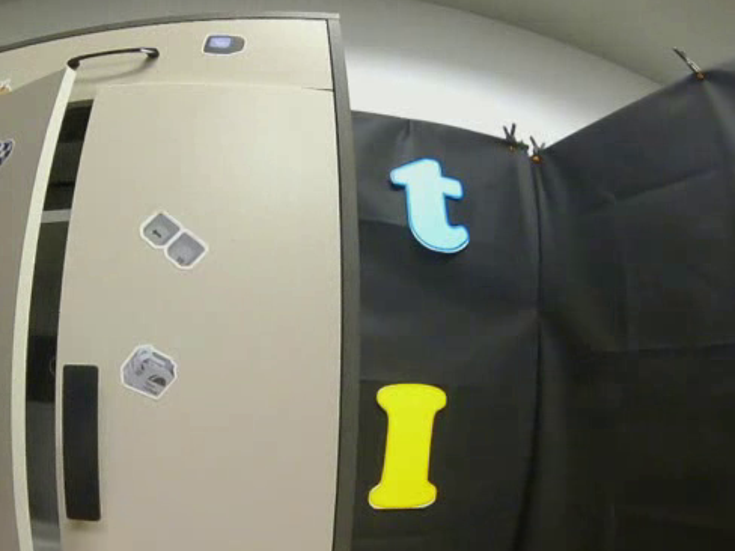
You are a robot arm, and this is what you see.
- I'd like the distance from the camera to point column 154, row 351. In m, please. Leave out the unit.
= 0.389
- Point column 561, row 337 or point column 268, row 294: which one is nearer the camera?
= point column 268, row 294
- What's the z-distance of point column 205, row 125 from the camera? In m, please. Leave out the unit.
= 0.477
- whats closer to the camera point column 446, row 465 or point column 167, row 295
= point column 167, row 295
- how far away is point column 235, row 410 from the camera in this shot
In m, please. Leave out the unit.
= 0.396
